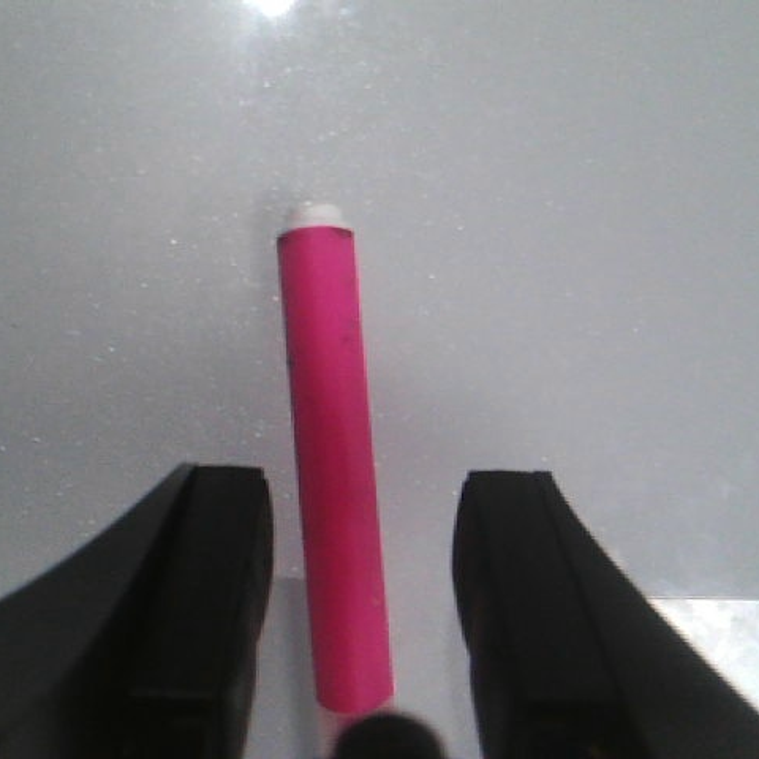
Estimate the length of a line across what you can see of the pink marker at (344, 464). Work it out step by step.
Actual size ≈ 1.5 cm
Opposite edges: (298, 468), (374, 462)
Size in the image = √((374 − 298)² + (468 − 462)²) = 76 px
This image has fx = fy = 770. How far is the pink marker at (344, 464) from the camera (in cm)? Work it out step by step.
Depth = focal length × actual size ÷ size in the image = 770 × 1.5 ÷ 76 = 15.2 cm
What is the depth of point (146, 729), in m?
0.074
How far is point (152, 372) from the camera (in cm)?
16.3
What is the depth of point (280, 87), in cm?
16.8
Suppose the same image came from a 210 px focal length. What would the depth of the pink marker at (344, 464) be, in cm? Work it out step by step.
Depth = focal length × actual size ÷ size in the image = 210 × 1.5 ÷ 76 = 4.1 cm
